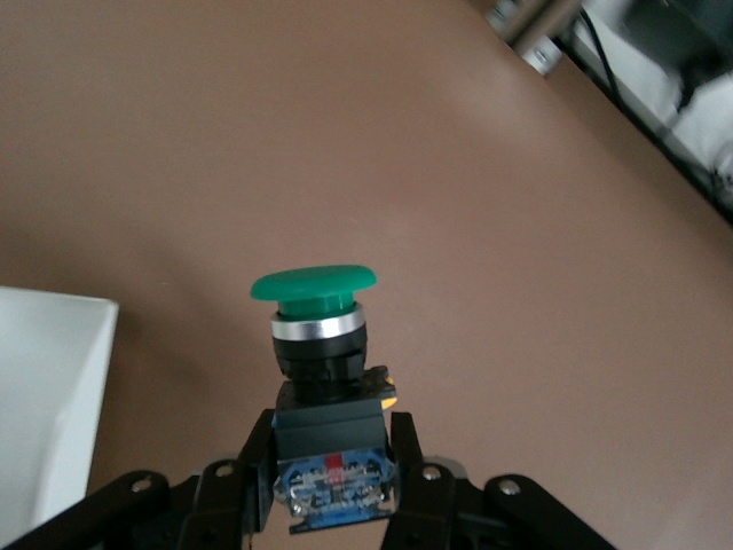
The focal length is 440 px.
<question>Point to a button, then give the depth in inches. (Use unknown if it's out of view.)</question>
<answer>column 315, row 287, 5.2 inches</answer>
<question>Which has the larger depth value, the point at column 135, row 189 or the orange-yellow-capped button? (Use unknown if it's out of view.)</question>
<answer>unknown</answer>
